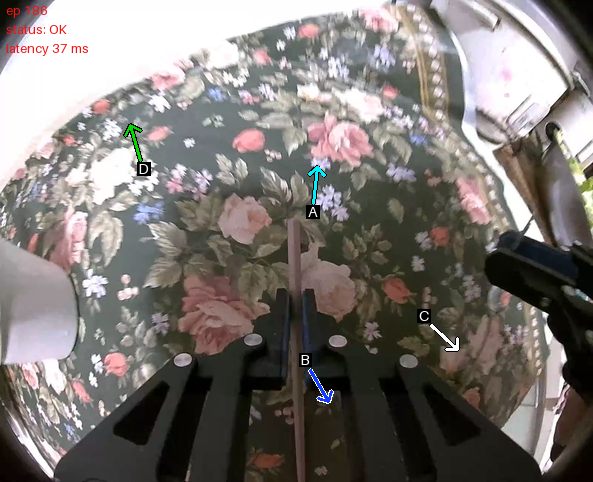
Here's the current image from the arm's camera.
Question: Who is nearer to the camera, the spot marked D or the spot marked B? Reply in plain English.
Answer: Comparing how far the spot marked D and the spot marked B are from the camera, the nearer is the spot marked B.

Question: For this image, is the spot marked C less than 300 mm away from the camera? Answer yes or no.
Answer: Yes

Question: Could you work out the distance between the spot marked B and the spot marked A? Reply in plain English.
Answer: The spot marked A lies at a distance from the spot marked B of about 166 mm.

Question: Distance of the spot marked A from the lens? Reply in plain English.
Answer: From where the picture was taken, the spot marked A is about 166 mm away.

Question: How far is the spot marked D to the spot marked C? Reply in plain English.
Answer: The spot marked C lies at a distance from the spot marked D of about 360 mm.

